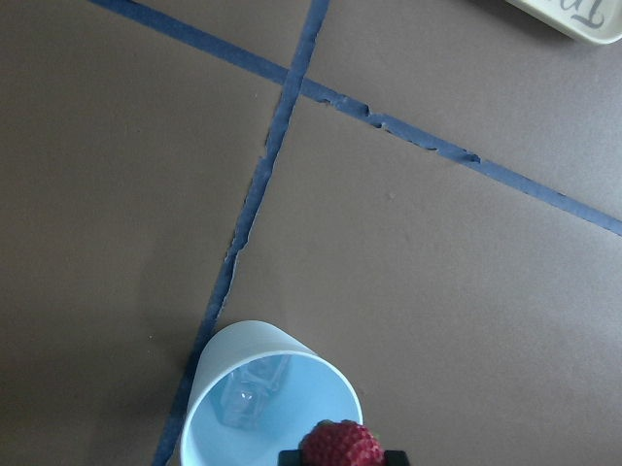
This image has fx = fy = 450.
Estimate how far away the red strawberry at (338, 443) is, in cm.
13.4
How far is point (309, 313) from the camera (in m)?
0.273
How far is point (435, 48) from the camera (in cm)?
27.7
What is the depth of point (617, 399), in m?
0.352
